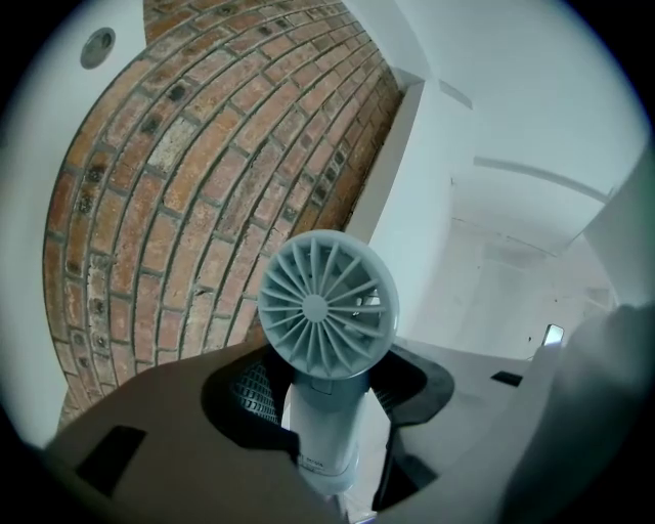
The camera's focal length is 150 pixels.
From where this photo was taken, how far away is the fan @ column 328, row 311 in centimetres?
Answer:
5.7 centimetres
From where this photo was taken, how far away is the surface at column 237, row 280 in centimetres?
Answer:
34.2 centimetres
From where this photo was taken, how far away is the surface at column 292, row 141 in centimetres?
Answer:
32.3 centimetres
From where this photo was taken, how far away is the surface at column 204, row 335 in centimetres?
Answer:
30.8 centimetres
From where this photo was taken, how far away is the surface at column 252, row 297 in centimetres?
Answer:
38.0 centimetres
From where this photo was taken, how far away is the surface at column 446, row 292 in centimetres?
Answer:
148.5 centimetres
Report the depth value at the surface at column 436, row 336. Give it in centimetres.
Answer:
141.0 centimetres
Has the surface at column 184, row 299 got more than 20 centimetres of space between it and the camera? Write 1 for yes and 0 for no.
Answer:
1
